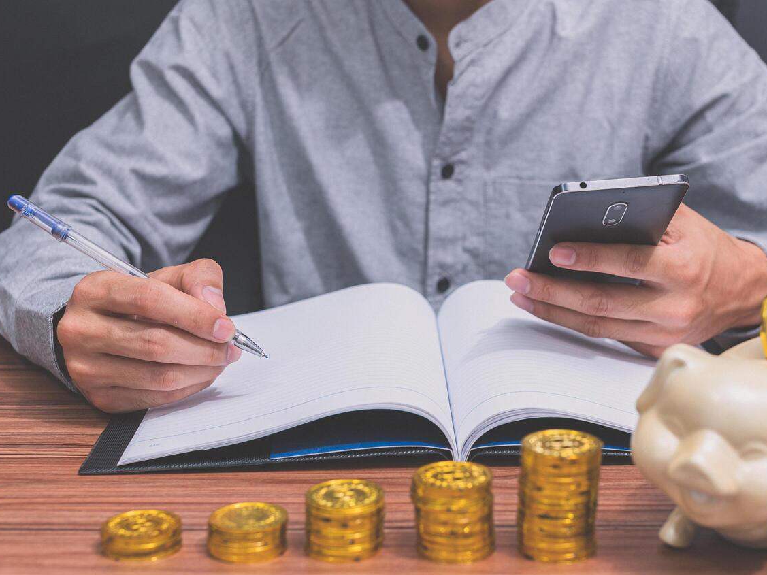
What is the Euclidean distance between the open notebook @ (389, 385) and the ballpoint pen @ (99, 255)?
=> approx. 204 millimetres
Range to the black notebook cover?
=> approx. 653 millimetres
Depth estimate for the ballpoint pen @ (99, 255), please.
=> approx. 757 millimetres
